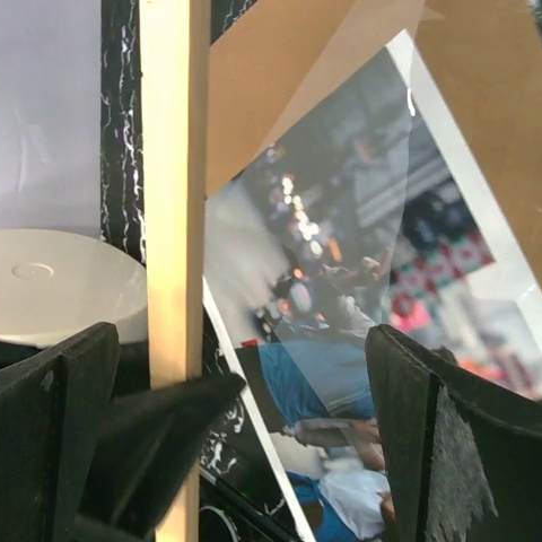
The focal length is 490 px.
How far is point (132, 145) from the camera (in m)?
0.56
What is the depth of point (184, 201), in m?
0.18
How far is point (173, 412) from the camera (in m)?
0.20
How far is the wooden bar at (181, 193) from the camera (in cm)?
18.6
